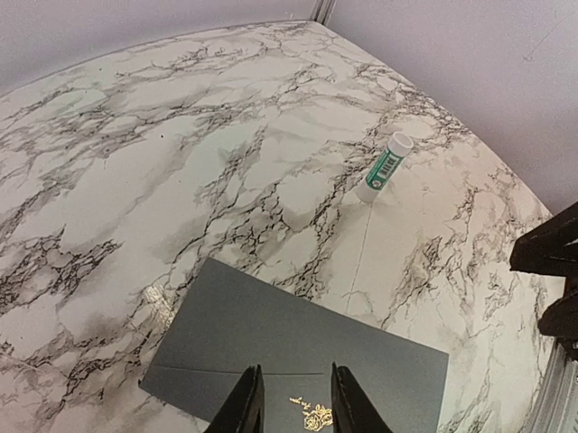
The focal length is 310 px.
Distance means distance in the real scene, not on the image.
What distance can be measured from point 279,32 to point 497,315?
22.55 inches

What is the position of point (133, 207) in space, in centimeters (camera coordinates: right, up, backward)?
(-13.5, 1.2, -23.2)

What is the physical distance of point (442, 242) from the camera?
0.300m

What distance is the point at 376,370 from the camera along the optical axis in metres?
0.207

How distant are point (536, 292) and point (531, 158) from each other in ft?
1.004

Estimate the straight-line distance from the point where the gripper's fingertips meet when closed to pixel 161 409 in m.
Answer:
0.127

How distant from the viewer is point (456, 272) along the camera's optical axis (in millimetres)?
281

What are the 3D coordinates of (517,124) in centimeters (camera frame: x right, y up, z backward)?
(42.5, 18.8, -45.4)

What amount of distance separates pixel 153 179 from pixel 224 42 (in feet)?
1.016

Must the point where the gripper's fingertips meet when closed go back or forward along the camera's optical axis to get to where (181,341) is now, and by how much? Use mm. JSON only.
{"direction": "forward", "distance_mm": 93}

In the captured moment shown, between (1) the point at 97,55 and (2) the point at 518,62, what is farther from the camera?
(2) the point at 518,62

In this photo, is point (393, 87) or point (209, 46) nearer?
point (209, 46)

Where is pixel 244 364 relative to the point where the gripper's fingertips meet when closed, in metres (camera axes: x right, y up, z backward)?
(-0.035, -0.042, -0.095)

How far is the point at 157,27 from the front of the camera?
40.6 cm

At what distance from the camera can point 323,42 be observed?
51.9 centimetres

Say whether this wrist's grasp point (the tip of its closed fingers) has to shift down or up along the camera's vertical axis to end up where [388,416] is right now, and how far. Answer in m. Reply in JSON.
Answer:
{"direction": "down", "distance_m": 0.090}

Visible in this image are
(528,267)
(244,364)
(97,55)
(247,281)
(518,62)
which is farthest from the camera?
(518,62)

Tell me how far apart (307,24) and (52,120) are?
20.87 inches

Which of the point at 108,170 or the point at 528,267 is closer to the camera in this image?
the point at 528,267

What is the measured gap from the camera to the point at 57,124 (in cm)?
25.9

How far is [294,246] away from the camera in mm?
252

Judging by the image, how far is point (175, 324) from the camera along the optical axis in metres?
0.192

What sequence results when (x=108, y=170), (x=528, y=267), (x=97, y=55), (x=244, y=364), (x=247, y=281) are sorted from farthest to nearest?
(x=97, y=55) → (x=108, y=170) → (x=247, y=281) → (x=244, y=364) → (x=528, y=267)

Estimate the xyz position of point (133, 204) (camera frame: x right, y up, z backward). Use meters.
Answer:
(-0.137, 0.015, -0.234)

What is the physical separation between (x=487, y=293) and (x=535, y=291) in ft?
0.340

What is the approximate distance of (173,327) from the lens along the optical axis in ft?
0.625

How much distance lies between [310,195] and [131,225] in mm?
163
